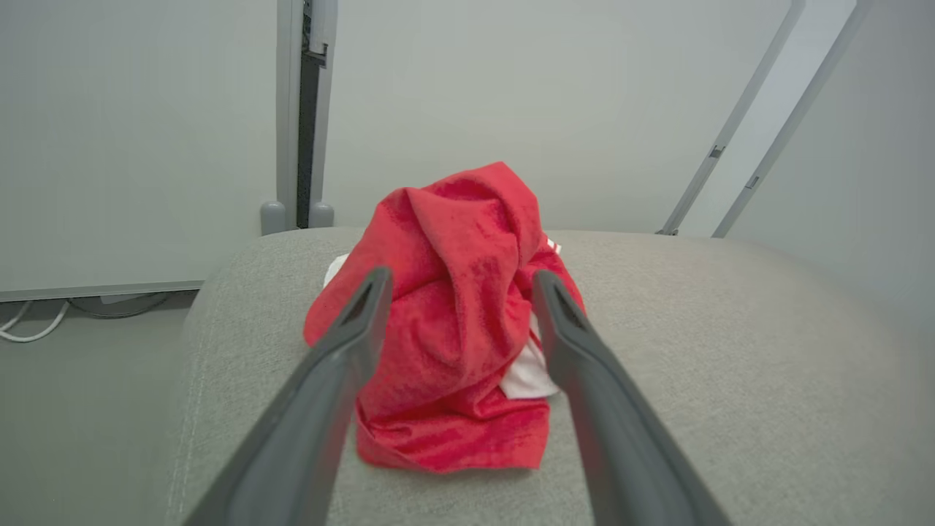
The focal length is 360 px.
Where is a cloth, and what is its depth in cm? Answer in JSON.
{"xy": [459, 242], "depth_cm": 15.9}
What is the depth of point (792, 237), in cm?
91.5
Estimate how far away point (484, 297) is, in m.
0.158
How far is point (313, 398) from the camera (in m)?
0.064
